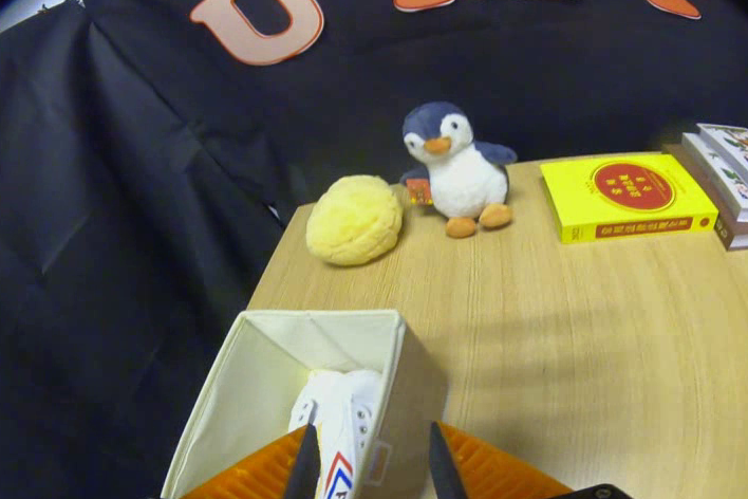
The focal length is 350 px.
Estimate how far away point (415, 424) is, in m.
0.271
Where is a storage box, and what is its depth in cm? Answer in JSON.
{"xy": [283, 343], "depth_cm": 37.3}
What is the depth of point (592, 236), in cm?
40.7
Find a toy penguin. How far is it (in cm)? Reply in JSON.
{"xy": [462, 168], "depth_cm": 46.2}
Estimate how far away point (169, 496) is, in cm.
23.4
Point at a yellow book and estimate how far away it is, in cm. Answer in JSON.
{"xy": [621, 195], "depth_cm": 39.1}
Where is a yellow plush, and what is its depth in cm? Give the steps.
Location: (353, 226)
Edges: (309, 220), (401, 220)
Span in the image = 401 - 309 = 92 px
Physical span: about 14.7 cm
Distance from the camera = focal length * physical span / span in the image = 350 * 14.7 / 92 = 55.9 cm
